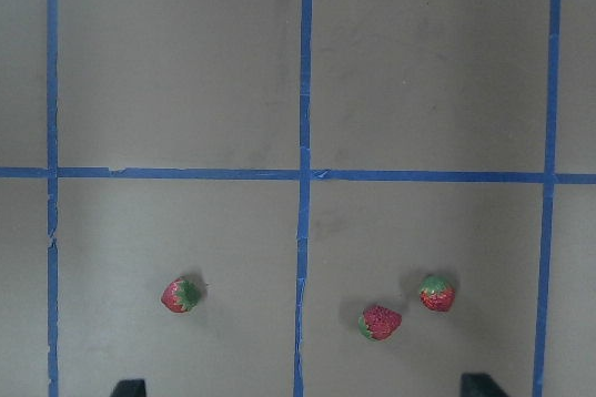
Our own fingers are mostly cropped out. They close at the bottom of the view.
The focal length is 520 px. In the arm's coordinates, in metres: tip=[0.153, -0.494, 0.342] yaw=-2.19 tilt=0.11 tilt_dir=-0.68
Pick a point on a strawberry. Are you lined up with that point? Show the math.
Strawberry: at (379, 321)
Where the gripper would land: (275, 264)
Error right in the picture ≈ 0.094 m
Error up in the picture ≈ -0.052 m
Picture right, in the arm's axes = (cos(yaw), sin(yaw)) = (cos(-2.19), sin(-2.19)) = (-0.580, -0.814)
Picture up, in the arm's axes = (-sin(yaw), cos(yaw)) = (0.814, -0.580)
Move = error right × picture right + error up × picture up = 0.094 × (-0.580, -0.814) + (-0.052) × (0.814, -0.580) = (-0.097, -0.046) m
Target = tip + move = (0.153, -0.494) + (-0.097, -0.046) = (0.056, -0.540) m
Length of the move = √((-0.097)² + (-0.046)²) = 0.107 m
Lined up (within 0.02 m)? 0.107 ≥ 0.02, so no
